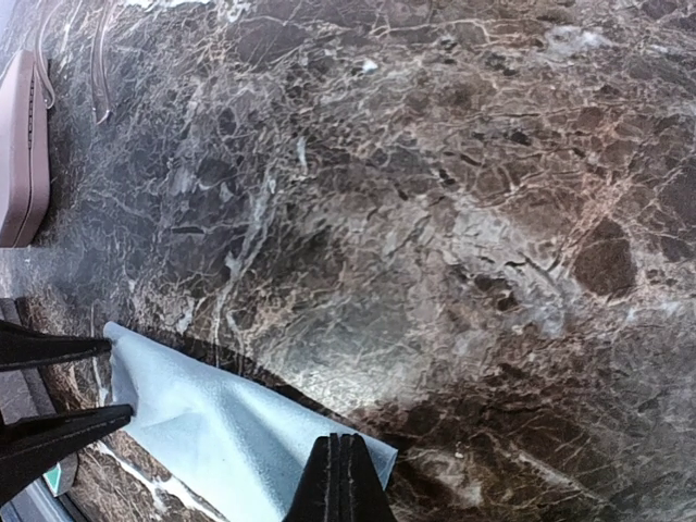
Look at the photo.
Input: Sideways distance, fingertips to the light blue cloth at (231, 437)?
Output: 3.6 cm to the left.
